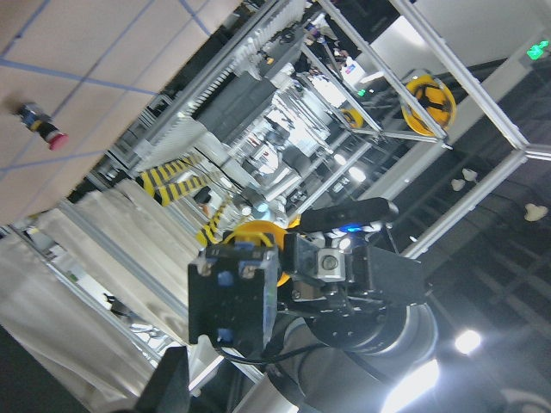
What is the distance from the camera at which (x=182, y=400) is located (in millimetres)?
136

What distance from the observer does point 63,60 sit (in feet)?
2.128

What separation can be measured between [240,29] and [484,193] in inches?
44.42

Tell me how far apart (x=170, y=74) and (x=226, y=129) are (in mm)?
806

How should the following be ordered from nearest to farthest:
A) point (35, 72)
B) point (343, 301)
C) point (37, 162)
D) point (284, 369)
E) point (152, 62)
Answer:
point (343, 301) → point (284, 369) → point (35, 72) → point (37, 162) → point (152, 62)

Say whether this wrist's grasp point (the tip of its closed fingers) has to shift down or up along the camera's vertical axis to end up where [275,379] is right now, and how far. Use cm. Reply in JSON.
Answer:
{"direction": "down", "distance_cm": 17.4}

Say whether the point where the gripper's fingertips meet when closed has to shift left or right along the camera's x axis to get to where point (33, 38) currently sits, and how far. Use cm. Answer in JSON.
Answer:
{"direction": "left", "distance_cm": 34.5}

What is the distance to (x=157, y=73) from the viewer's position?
1.070m

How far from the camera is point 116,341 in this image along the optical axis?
7.882 feet

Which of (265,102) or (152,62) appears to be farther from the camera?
(265,102)

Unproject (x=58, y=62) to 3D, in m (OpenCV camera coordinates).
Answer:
(-0.353, -0.235, 0.642)

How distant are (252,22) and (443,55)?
81.6 centimetres

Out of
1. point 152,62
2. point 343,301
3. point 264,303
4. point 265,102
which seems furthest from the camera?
point 265,102

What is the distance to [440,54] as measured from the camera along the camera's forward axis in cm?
115.5

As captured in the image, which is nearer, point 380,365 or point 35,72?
point 380,365

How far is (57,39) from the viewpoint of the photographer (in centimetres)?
58.9

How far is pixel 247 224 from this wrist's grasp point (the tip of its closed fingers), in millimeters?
99

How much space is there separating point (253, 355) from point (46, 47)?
1.921ft

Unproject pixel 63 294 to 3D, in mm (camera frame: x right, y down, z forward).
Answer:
(-1198, 484, 2228)

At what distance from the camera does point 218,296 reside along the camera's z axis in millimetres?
193

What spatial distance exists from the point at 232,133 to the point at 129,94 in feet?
3.202

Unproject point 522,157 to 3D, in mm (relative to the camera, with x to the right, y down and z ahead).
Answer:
(734, -154, 1197)

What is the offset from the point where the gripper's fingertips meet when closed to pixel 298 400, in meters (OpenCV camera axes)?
(0.015, 0.200, 0.373)

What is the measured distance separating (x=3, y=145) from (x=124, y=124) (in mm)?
504

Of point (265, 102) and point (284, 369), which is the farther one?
point (265, 102)

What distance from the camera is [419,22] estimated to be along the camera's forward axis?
1125 millimetres

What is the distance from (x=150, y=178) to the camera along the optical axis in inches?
79.79
